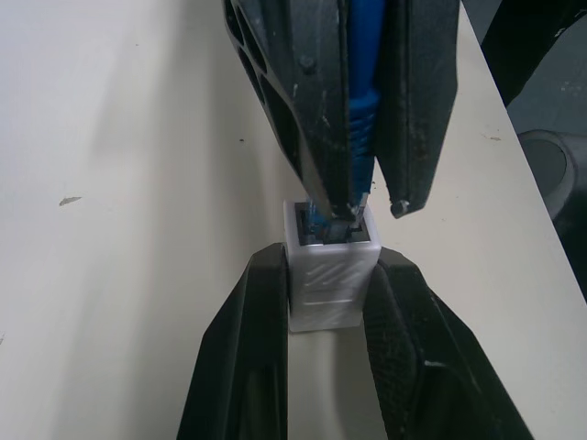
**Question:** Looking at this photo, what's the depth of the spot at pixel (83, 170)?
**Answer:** Maybe 13.4 centimeters.

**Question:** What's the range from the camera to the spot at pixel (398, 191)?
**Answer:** About 6.1 centimeters from the camera.

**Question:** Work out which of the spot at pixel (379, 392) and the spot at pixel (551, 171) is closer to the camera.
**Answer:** Pretty sure it's the spot at pixel (379, 392).

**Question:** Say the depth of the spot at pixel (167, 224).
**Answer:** I'd say 12.5 centimeters.

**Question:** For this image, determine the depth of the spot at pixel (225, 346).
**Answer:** That's 6.3 centimeters.

